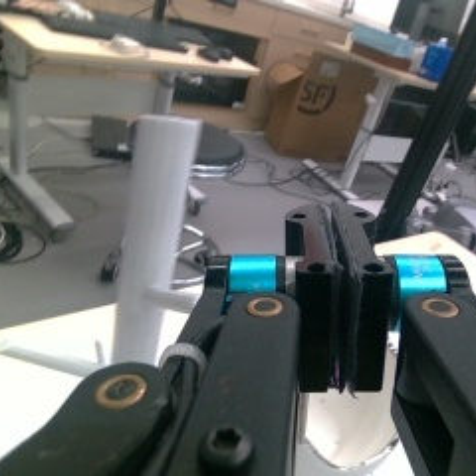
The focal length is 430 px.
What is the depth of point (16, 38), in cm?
110.3
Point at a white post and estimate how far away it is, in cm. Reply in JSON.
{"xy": [165, 141], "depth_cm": 14.3}
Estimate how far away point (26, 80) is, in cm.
142.5
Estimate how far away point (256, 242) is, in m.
1.817
